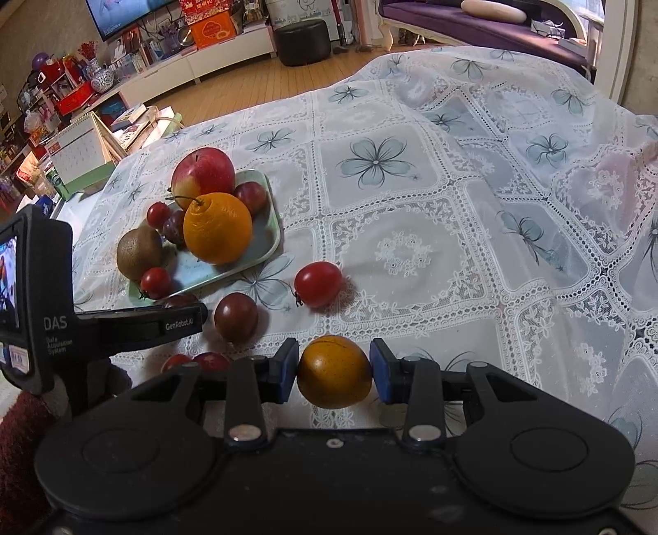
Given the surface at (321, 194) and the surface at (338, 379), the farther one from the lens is the surface at (321, 194).
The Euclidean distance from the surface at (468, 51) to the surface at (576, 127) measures 11 inches.
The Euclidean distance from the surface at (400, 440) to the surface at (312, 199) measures 11 inches.
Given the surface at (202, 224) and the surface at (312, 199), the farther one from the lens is the surface at (312, 199).
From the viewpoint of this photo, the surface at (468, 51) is 18 inches away.
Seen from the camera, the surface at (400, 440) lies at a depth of 2 inches.
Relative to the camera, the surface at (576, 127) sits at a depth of 12 inches.
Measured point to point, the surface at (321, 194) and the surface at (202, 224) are 5 inches apart.
